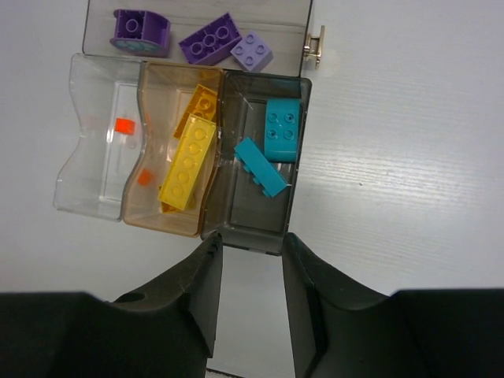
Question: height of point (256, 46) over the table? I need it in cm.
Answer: 2.5 centimeters

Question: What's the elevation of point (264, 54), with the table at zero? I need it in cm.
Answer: 2.1 centimeters

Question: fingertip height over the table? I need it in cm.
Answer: 19.0 centimeters

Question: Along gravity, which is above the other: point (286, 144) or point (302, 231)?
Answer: Point (286, 144)

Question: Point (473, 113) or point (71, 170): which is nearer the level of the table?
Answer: Point (473, 113)

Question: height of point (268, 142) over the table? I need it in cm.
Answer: 4.0 centimeters

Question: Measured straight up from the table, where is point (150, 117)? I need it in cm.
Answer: 4.4 centimeters

